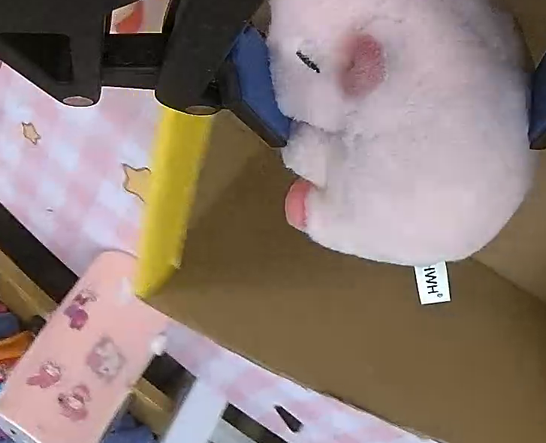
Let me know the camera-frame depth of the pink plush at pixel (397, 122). Around 108 mm.
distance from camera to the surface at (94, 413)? 368 mm.
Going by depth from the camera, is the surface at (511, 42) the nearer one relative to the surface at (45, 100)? Yes
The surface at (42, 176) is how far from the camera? Around 430 mm.
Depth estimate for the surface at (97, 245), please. The surface at (97, 245) sits about 454 mm away.
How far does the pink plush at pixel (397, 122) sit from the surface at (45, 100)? My estimate is 329 mm.
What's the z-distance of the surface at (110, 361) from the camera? Looks like 388 mm.
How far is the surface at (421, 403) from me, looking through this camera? 224 mm, roughly.
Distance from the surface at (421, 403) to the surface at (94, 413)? roughly 247 mm
